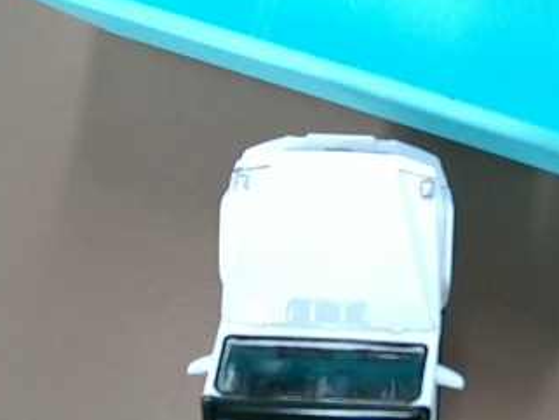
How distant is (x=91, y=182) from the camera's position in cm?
25.5

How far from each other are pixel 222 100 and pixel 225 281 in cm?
11.6

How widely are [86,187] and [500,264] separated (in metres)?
0.150

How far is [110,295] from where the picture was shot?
0.829 ft

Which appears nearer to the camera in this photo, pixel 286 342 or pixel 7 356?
pixel 286 342

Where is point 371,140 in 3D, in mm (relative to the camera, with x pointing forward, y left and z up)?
(155, -21, 16)

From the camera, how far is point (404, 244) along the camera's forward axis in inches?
5.57

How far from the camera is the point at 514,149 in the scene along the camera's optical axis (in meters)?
0.168

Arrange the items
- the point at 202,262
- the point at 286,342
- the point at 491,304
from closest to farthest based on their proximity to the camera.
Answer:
the point at 286,342
the point at 491,304
the point at 202,262

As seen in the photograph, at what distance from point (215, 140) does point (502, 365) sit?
5.00 inches

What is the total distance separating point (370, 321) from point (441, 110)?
0.144 feet

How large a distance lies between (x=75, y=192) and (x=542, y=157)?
167 mm

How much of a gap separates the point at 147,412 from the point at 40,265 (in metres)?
0.066

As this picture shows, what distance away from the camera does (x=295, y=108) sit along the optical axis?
0.784 feet

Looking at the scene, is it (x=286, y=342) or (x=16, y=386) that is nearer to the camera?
(x=286, y=342)

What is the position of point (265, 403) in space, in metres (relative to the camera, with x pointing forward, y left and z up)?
(0.122, 0.002, -0.035)

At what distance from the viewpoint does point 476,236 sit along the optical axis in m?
0.224

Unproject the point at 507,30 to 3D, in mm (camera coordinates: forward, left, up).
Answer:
(223, -77, 60)

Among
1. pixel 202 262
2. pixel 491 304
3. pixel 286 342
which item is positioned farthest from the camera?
pixel 202 262

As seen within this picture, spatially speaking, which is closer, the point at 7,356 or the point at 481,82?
the point at 481,82

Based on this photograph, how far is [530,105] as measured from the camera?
220 mm

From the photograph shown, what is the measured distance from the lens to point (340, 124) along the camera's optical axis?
0.772 feet

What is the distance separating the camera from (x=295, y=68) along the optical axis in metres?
0.142
